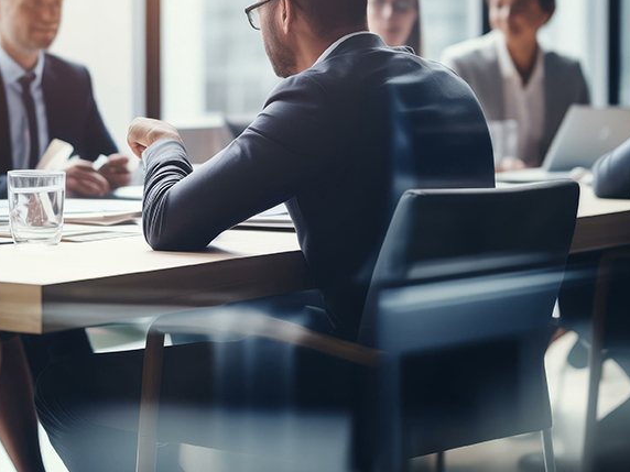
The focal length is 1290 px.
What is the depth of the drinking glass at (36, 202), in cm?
226.4
